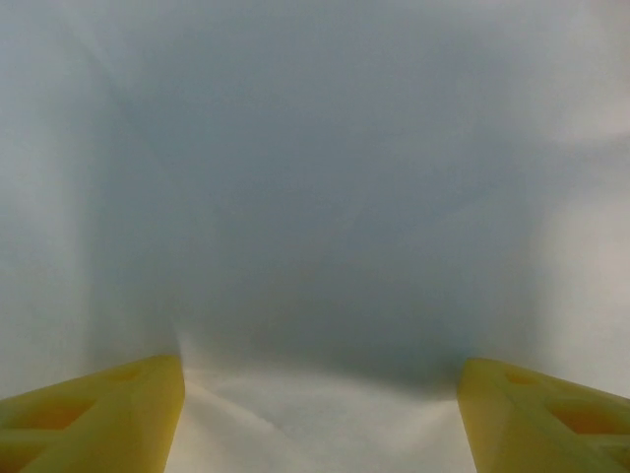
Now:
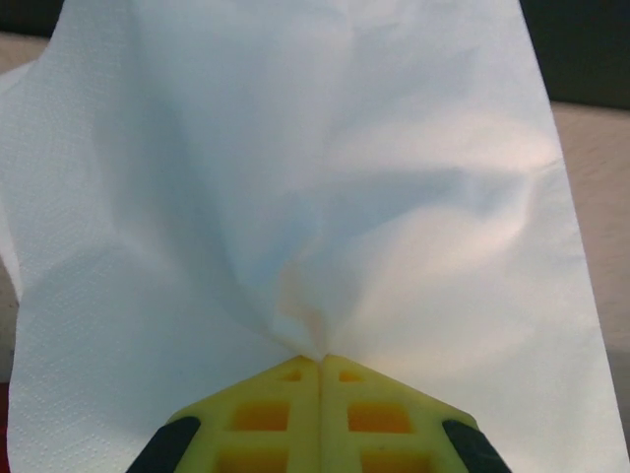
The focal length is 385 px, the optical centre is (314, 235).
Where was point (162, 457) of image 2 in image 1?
on the gripper
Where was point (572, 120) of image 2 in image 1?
out of view
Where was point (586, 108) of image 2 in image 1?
out of view
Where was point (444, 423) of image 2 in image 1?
on the gripper
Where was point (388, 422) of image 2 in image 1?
on the gripper
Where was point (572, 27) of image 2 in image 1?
out of view
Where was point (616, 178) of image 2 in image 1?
out of view
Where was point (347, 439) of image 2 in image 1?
on the gripper
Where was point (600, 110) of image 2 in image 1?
out of view
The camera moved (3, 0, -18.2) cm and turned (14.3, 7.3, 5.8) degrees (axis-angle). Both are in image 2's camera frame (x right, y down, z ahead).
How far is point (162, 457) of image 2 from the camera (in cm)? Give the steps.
In image 1: it moves with the camera, so can't triangulate
Depth by eye ≈ 5.3 cm
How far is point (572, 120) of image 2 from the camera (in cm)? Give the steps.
In image 1: out of view, so can't triangulate
Depth by eye ≈ 35.9 cm
